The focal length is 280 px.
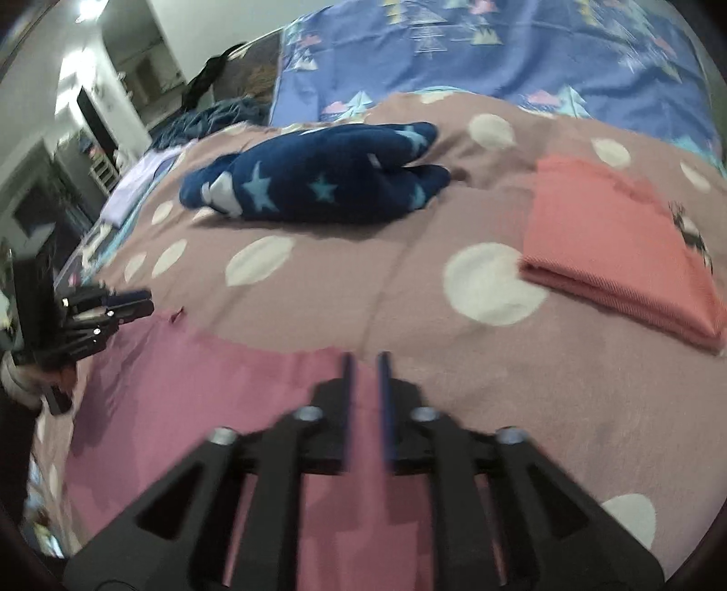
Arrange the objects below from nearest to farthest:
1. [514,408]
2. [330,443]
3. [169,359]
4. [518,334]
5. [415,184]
1. [330,443]
2. [514,408]
3. [518,334]
4. [169,359]
5. [415,184]

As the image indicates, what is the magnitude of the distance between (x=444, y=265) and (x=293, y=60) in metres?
0.995

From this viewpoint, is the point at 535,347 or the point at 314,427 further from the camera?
the point at 535,347

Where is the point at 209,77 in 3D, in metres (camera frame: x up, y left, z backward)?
(0.966, 0.710, -0.854)

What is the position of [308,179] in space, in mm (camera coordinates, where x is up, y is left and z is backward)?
(94, 48, -226)

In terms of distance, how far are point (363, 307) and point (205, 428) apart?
0.138 meters

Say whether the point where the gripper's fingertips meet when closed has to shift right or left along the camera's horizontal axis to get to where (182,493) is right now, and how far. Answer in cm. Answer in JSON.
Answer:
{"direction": "left", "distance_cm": 4.7}

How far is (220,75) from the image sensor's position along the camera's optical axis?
0.860 meters

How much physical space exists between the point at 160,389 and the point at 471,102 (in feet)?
1.830

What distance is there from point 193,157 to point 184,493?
766 millimetres

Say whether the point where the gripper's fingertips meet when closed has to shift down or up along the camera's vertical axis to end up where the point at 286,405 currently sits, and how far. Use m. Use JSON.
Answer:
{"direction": "down", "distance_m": 0.032}

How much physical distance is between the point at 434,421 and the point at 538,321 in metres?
0.095

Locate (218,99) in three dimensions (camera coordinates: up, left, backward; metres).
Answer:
(0.857, 0.661, -0.927)

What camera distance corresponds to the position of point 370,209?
0.225 meters

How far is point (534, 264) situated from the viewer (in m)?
0.142

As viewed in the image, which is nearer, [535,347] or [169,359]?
[535,347]

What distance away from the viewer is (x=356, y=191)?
8.46 inches

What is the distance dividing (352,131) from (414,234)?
10.4cm

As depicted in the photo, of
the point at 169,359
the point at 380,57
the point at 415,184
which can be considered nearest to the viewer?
the point at 169,359

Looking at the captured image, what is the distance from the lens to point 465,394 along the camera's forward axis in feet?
0.393

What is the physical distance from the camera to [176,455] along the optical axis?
140 millimetres

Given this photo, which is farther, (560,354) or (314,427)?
(560,354)

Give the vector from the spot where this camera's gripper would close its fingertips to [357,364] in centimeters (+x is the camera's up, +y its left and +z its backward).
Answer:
(-0.5, 0.5, -1.9)

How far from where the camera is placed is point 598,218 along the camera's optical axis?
16.7cm

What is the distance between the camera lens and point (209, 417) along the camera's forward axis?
0.154m

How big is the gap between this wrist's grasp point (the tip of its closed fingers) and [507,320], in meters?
0.079

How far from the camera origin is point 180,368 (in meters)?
0.188
